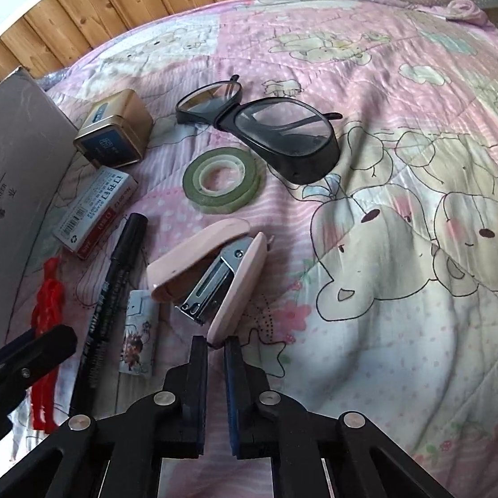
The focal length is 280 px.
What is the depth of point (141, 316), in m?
0.147
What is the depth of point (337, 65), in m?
0.185
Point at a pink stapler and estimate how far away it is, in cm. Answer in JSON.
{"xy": [216, 263], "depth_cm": 12.8}
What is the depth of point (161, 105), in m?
0.234
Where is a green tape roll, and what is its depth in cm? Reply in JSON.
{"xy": [191, 185], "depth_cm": 16.9}
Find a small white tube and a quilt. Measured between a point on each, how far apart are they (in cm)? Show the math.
Small white tube: at (140, 330), depth ≈ 14.4 cm
Quilt: at (438, 335), depth ≈ 9.6 cm
Offset across the image ≈ 14.8 cm
Depth offset = 14.4 - 9.6 = 4.8 cm
Distance = √(offset across the image² + depth offset²) = √(14.8² + 4.8²) = 15.6 cm
